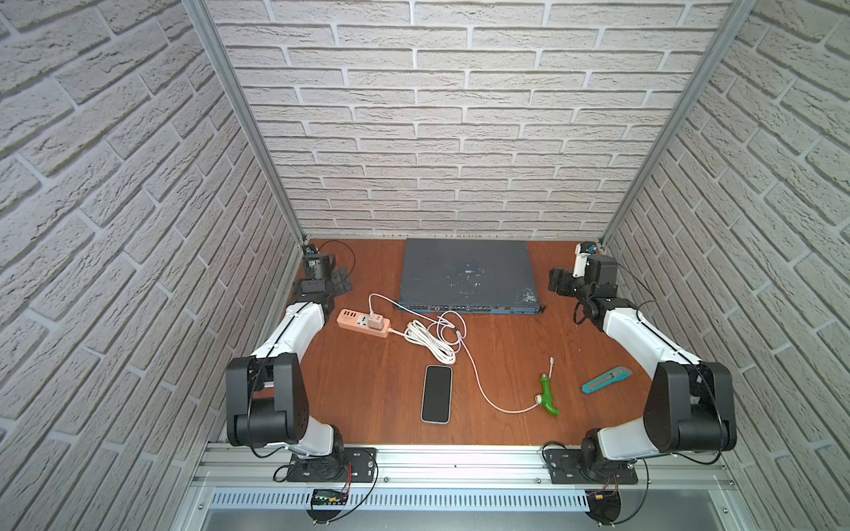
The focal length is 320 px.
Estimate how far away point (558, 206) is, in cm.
115.5
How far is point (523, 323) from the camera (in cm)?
100.4
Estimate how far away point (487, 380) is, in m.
0.89
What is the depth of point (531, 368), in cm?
91.3
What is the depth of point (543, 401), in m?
0.83
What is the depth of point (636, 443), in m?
0.55
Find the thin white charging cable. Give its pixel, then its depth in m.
(459, 342), 0.951 m
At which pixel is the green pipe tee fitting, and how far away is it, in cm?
(546, 396), 84.7 cm
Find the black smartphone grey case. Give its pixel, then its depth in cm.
(436, 406), 83.6 cm
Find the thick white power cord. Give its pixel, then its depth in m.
(415, 331), 0.933 m
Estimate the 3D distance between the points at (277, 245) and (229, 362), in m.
0.42
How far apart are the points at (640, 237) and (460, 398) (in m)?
0.79
